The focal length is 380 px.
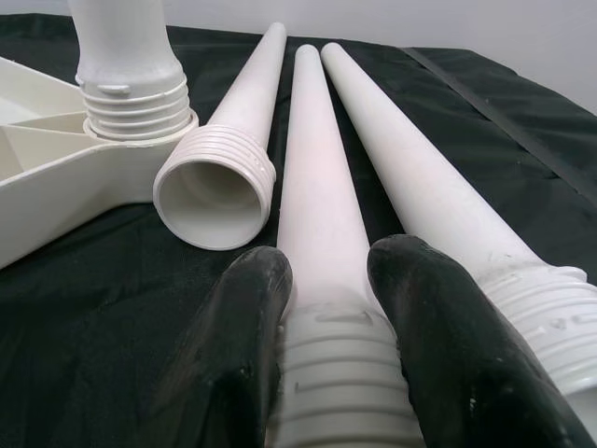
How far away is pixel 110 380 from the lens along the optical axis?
0.412 ft

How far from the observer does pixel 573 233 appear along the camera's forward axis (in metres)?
0.211

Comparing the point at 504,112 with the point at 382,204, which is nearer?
the point at 382,204

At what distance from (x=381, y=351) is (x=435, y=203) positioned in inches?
3.85

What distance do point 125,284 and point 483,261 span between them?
140 mm

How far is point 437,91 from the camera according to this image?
0.390 m

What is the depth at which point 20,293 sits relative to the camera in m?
0.151

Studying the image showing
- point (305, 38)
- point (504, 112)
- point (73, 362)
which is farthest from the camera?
point (305, 38)

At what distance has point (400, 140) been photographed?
0.223 m

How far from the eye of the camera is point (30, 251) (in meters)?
0.162

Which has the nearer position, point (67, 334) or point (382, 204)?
point (67, 334)

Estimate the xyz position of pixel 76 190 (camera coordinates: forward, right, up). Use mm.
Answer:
(166, -100, 13)

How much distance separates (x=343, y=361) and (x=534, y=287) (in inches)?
2.65

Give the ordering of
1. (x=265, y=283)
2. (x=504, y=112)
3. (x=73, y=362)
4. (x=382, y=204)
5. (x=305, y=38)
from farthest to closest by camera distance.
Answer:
1. (x=305, y=38)
2. (x=504, y=112)
3. (x=382, y=204)
4. (x=73, y=362)
5. (x=265, y=283)

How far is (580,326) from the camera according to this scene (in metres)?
0.091

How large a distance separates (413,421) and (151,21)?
0.585ft

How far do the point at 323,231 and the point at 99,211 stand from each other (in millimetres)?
115

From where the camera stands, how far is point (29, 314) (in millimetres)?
144

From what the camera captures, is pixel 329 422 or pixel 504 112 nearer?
pixel 329 422

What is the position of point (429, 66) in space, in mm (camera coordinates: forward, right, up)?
(455, 158, 187)

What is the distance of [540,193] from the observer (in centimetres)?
24.3

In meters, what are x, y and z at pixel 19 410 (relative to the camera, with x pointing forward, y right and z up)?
(0.116, -0.087, -0.059)

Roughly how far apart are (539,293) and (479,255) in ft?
0.093
